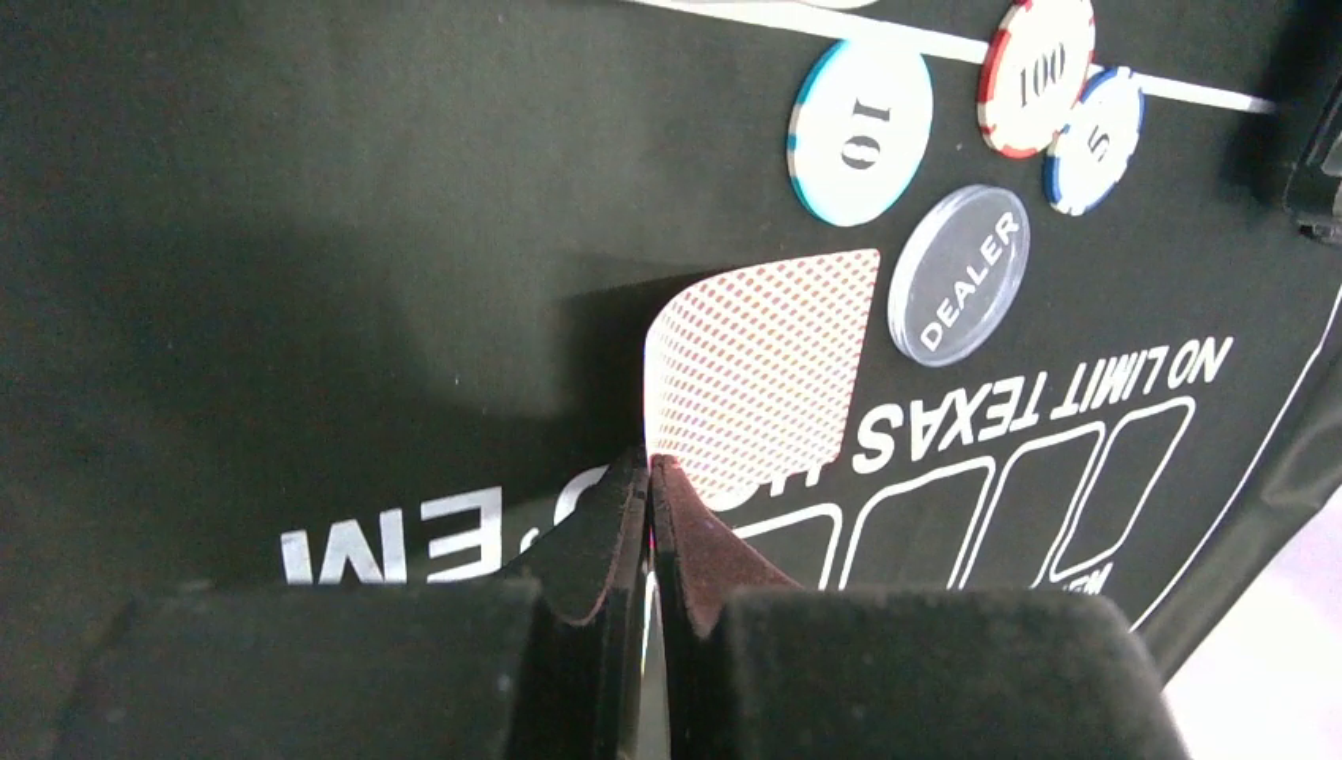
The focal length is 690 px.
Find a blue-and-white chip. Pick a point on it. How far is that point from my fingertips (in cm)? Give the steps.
Where the fingertips would meet: at (647, 468), depth: about 14.9 cm
Blue-and-white chip: at (860, 130), depth: about 14.8 cm
Forward = object depth - fingertip depth = 14.8 - 14.9 = -0.1 cm
Right of the fingertips: about 4.6 cm
Down from the fingertips: about -7.3 cm
Distance = sqrt(forward^2 + right^2 + down^2) = sqrt((-0.1)^2 + 4.6^2 + (-7.3)^2) = 8.6 cm
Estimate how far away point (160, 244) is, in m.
0.095
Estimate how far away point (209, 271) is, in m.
0.099
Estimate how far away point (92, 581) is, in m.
0.109
